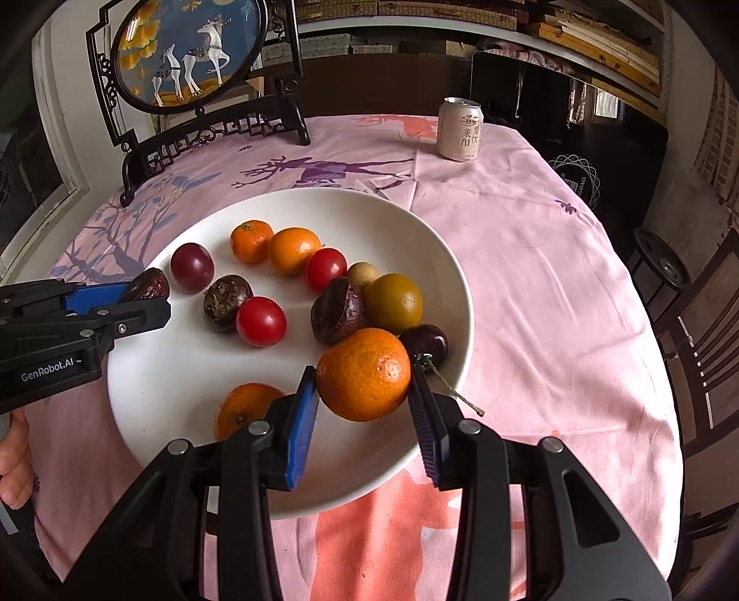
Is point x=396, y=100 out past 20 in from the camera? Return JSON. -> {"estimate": true}
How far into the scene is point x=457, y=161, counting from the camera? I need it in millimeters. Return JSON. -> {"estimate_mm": 359}
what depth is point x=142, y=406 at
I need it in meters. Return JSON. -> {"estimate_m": 0.134}
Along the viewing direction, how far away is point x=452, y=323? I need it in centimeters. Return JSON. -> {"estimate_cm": 15.7}
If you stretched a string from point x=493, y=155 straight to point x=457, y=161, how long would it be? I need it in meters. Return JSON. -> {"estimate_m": 0.083}
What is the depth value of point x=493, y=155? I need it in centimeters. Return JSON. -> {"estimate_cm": 37.9}
